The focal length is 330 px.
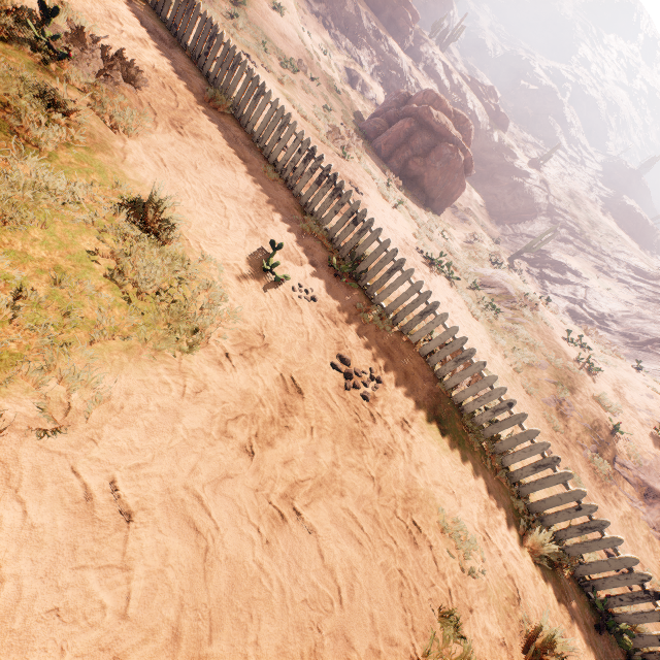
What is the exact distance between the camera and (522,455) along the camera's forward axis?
531 cm

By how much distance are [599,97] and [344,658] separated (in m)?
111

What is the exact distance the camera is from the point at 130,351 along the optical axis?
2689mm

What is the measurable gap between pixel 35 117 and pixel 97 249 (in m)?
1.70

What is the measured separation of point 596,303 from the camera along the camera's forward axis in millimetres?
32062

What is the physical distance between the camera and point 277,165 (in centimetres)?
727

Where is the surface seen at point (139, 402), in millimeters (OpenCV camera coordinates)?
(-1444, 552, 2504)

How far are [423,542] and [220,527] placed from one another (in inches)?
85.2

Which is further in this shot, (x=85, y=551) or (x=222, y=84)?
(x=222, y=84)

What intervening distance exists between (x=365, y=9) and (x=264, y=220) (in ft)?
149

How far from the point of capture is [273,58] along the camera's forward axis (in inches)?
623

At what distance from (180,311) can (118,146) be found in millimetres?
2632

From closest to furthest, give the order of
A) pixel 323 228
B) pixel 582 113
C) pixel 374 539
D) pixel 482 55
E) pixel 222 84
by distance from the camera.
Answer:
1. pixel 374 539
2. pixel 323 228
3. pixel 222 84
4. pixel 482 55
5. pixel 582 113

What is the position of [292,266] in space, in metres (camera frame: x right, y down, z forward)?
(-0.61, -1.02, 5.30)

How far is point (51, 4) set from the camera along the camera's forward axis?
4.43m

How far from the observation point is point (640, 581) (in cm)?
461

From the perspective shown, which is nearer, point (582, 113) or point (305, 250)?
point (305, 250)

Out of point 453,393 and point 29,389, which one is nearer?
point 29,389

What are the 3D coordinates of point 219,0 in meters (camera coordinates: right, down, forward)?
(-4.71, -14.00, 14.02)

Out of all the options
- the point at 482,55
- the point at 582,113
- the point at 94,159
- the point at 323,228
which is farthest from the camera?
the point at 582,113

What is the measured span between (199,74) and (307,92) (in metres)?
10.5

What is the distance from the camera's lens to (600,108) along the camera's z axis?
75375 mm

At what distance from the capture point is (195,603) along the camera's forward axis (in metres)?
1.98
